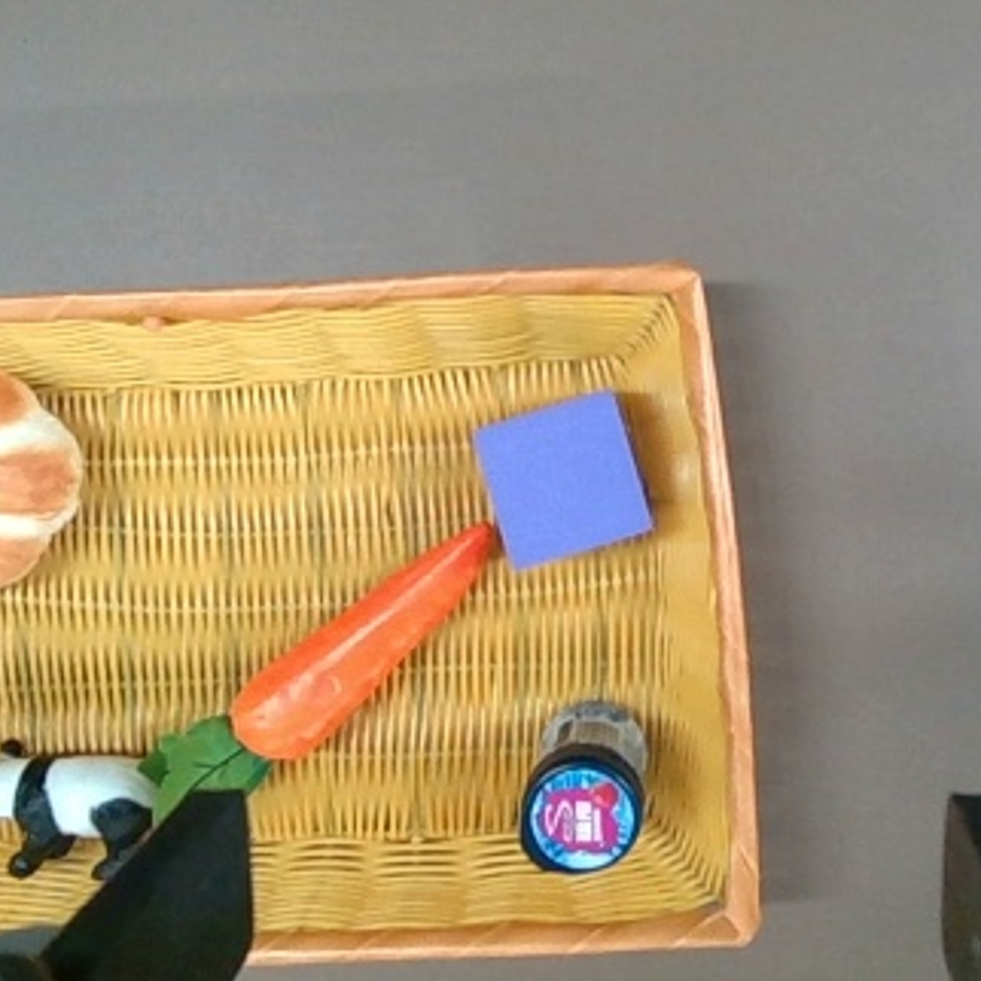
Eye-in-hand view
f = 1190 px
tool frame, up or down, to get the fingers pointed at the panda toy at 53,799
It's down in the gripper's frame.
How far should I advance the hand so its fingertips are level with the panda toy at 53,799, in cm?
33.6 centimetres from the fingertips.
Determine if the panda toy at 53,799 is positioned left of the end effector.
yep
